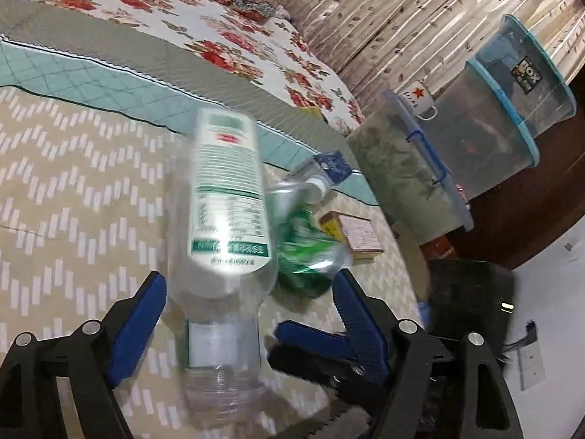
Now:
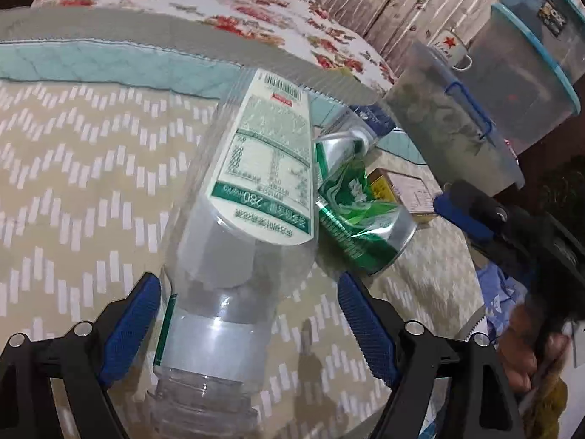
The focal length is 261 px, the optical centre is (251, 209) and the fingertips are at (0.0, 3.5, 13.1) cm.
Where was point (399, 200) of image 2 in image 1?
[347, 239]
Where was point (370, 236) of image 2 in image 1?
[309, 270]
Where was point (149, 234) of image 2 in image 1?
[149, 255]
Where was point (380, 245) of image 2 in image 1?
[319, 277]
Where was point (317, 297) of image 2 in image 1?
[273, 313]
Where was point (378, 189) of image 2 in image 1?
[328, 228]
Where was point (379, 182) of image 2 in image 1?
[330, 223]
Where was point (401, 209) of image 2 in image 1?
[341, 247]
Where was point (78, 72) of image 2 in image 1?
[85, 94]
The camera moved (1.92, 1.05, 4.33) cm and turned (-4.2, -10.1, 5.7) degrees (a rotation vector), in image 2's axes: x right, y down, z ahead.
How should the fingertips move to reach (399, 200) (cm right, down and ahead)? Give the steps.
Same point in image 1: (347, 239)
Lens distortion: too large to triangulate
Depth ≈ 23.0 cm
Right of the camera ≈ 14.8 cm
Down from the camera ≈ -0.8 cm
Offset = (right, down, depth) - fingertips = (14.8, -0.8, 23.0) - (0.0, 3.5, 13.1) = (14.8, -4.3, 9.9) cm
Between the fingers? no
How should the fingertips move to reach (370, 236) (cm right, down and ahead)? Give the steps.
Same point in image 1: (309, 270)
Lens distortion: small
Corrected for the turn = (309, 270) rotated by (4.2, 10.1, -5.7) degrees = (364, 244)
Shift in y = 244 - 236 = 8 px, too small to triangulate
Depth ≈ 14.5 cm
Right of the camera ≈ 7.2 cm
Down from the camera ≈ 1.7 cm
Offset = (right, down, depth) - fingertips = (7.2, 1.7, 14.5) - (0.0, 3.5, 13.1) = (7.2, -1.8, 1.4) cm
Between the fingers? no
